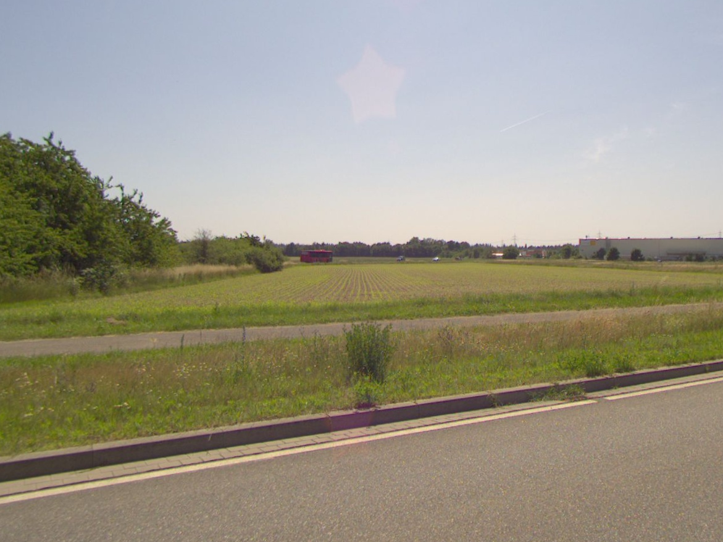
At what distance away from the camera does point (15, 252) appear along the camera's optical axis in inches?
989

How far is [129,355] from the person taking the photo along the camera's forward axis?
9.94 metres

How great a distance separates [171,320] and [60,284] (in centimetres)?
1498

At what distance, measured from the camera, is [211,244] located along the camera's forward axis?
67147 millimetres

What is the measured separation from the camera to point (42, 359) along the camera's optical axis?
31.6 feet

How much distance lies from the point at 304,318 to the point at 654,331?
787cm

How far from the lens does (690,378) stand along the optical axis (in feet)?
26.2

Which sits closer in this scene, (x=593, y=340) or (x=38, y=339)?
(x=593, y=340)

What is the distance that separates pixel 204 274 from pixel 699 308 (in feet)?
137

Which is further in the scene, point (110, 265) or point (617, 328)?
point (110, 265)

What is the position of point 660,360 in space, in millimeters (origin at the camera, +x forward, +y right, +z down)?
(8518, 4241, 1209)

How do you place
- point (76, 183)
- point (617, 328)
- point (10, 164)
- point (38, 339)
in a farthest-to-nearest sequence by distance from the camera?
point (76, 183) → point (10, 164) → point (38, 339) → point (617, 328)

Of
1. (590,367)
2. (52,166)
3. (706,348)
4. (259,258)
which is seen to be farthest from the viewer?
(259,258)

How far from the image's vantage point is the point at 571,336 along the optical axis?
10.4 m

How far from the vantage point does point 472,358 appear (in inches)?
343

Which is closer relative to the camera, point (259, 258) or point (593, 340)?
point (593, 340)

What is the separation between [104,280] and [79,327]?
741 inches

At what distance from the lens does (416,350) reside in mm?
9378

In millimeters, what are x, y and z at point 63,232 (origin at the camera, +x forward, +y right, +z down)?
(28750, -13801, -1768)

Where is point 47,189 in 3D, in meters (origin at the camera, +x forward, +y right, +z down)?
(31.85, -16.17, -4.05)

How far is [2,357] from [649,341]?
10358 mm

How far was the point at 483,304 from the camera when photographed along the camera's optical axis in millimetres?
17906

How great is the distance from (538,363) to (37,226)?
25.9m
